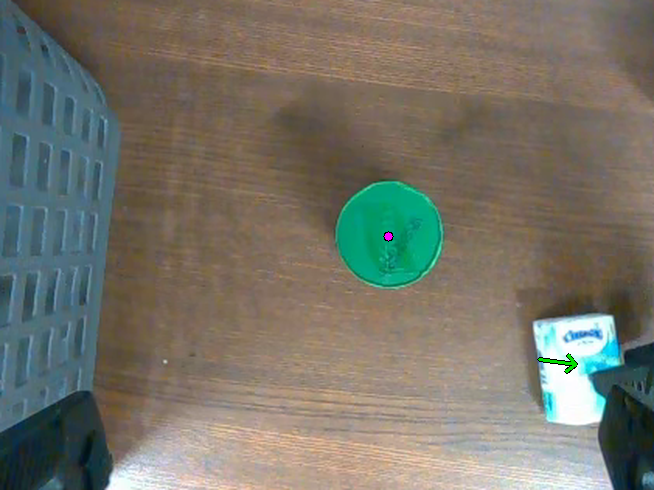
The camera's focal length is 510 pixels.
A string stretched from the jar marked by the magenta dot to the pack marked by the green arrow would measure 7 inches.
